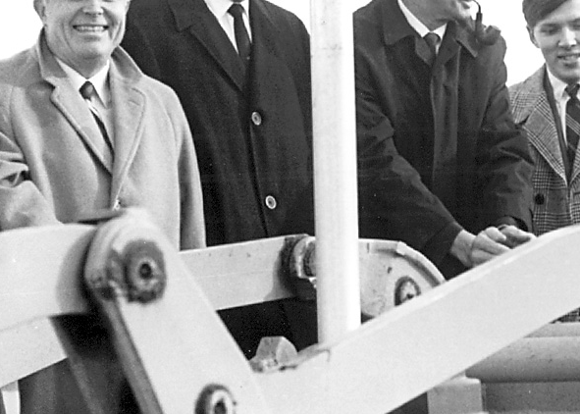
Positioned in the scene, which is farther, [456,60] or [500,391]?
[456,60]

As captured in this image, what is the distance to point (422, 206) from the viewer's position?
355cm

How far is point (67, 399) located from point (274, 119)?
893 mm

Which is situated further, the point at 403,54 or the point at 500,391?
the point at 403,54

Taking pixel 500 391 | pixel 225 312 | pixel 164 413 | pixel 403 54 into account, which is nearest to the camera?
pixel 164 413

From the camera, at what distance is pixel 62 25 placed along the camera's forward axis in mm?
3100

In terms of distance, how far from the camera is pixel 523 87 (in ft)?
13.6

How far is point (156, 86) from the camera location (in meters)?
3.27

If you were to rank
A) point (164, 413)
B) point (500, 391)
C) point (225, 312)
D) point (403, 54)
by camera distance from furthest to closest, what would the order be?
point (403, 54), point (225, 312), point (500, 391), point (164, 413)

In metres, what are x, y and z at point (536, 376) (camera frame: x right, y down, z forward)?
(0.42, 0.29, 2.60)

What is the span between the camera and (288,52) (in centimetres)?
360

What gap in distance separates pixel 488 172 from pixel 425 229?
386mm

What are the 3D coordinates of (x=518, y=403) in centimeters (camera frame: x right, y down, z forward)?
(39, 34, 261)

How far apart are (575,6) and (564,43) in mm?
100

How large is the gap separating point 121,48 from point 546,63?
129 centimetres

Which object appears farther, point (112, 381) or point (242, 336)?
point (242, 336)

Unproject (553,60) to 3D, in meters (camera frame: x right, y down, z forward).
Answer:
(0.69, -0.39, 4.02)

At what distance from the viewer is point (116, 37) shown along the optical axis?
312 centimetres

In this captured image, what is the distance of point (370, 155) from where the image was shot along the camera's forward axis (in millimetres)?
3650

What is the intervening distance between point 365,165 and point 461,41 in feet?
1.53

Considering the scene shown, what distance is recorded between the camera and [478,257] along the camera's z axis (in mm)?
3331

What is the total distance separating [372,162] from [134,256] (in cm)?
221

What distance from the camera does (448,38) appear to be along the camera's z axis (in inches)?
152
